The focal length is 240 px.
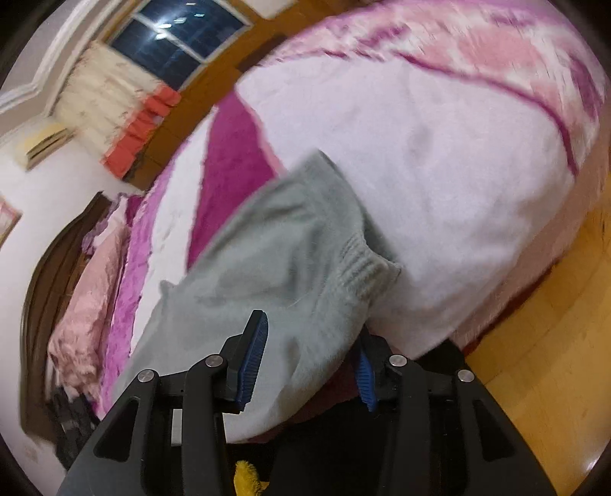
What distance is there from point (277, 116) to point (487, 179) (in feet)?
1.035

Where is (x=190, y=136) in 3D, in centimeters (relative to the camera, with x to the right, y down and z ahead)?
(-72.1, -75.6, 121.9)

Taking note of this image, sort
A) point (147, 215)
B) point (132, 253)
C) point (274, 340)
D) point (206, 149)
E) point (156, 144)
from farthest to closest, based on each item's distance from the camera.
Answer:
point (156, 144) > point (147, 215) > point (132, 253) > point (206, 149) > point (274, 340)

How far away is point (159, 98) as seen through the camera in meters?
1.745

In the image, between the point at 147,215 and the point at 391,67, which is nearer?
the point at 391,67

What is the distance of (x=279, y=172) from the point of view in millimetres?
230

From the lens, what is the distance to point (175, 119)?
5.865 ft

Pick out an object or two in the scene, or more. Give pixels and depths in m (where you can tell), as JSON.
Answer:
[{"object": "wooden floor", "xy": [554, 363]}, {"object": "ribbed cuff", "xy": [363, 267]}, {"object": "pants", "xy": [275, 275], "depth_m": 0.149}]

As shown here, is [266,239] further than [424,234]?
Yes

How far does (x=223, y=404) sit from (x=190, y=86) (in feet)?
8.263

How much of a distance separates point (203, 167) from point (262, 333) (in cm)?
50.4

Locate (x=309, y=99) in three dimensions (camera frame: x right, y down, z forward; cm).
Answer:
(0.7, -21.4, 26.8)

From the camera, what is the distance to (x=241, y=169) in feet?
0.997

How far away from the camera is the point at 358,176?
0.499 feet

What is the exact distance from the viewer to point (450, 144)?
0.115 metres

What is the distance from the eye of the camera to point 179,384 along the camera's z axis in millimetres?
64

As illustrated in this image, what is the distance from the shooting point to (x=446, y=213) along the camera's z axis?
105 millimetres

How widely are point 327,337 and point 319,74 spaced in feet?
1.240
